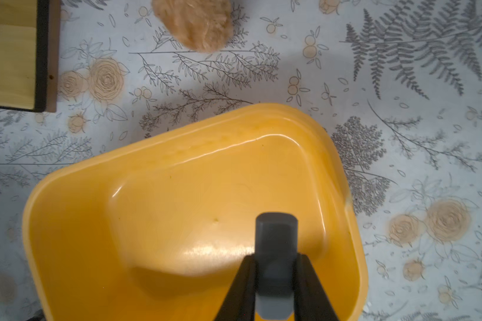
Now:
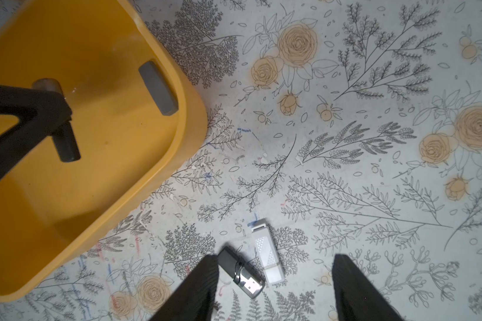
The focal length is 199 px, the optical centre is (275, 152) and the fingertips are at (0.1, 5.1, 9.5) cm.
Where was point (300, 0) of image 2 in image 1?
[470, 179]
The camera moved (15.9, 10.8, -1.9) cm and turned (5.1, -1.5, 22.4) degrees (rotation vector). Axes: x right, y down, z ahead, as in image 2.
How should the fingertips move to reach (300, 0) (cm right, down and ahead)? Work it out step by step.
Same point in image 1: (470, 179)
Lens distortion: small
Corrected for the turn = (470, 179) rotated by (-5.1, 1.5, -22.4) degrees = (479, 118)
Parallax in x = 479 - 300 = 179 px
Pixels from centre = 479 - 275 = 204 px
Depth = (focal length * move right - pixels from centre * move ahead) / parallax = (199 * 15.9 - 204 * (-1.9)) / 179 = (3164.1 - (-387.6)) / 179 = 3551.7 / 179 = 19.8 cm
Right of the camera ≈ 2.5 cm
Down from the camera ≈ -14.2 cm
From the fingertips = (right, down, depth) - fingertips = (2.5, -14.2, 19.8) - (0.1, 5.1, 9.5) = (2.4, -19.3, 10.3) cm
Between the fingers? no
